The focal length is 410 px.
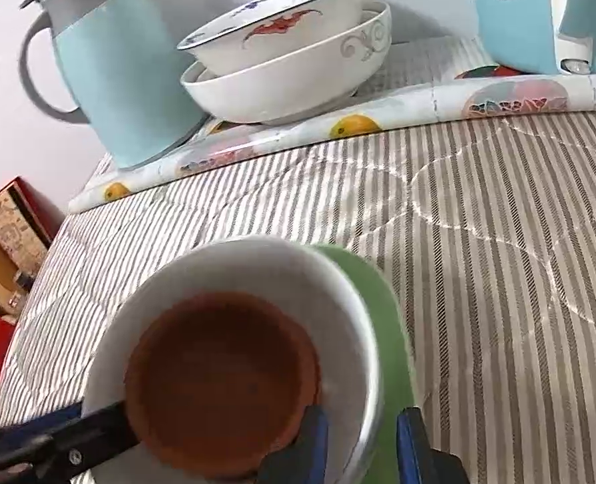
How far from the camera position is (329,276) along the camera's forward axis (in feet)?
0.454

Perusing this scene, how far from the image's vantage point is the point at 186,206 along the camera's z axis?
345mm

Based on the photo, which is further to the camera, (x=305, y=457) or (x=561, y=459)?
(x=561, y=459)

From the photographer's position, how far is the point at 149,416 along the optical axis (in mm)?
134

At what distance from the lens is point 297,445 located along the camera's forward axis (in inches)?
3.61

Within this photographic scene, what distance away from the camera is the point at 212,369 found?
14.8cm

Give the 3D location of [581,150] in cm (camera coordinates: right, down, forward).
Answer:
(18.7, -7.2, 22.7)

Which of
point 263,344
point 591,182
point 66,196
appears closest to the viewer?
point 263,344

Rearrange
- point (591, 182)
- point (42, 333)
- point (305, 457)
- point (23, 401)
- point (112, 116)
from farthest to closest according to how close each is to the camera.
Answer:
point (112, 116) > point (42, 333) > point (23, 401) > point (591, 182) > point (305, 457)

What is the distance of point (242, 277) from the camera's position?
0.164m

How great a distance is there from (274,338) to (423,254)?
0.109 m

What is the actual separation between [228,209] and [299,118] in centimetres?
9.3

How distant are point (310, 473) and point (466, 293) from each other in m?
0.142

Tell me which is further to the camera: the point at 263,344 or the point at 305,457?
the point at 263,344

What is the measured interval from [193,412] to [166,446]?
0.017 meters

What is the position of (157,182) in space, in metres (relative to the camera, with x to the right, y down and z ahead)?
(-0.136, -0.060, 0.380)

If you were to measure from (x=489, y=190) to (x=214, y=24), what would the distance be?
327mm

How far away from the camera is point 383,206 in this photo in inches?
10.01

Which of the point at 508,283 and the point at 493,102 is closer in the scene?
the point at 508,283

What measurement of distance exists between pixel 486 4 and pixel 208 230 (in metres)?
0.299

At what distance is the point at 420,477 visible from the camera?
75mm

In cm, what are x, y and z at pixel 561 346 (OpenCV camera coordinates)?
(12.0, 4.5, 15.6)

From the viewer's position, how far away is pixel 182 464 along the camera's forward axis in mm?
122
